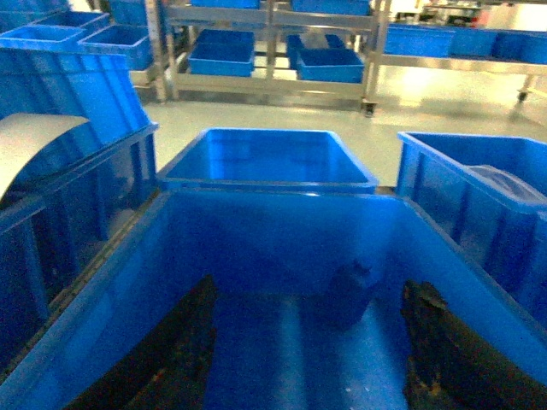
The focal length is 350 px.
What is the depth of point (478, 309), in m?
0.284
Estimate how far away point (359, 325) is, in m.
0.445
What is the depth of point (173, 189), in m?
0.472
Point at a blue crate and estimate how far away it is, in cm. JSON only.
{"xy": [226, 158], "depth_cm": 87.8}
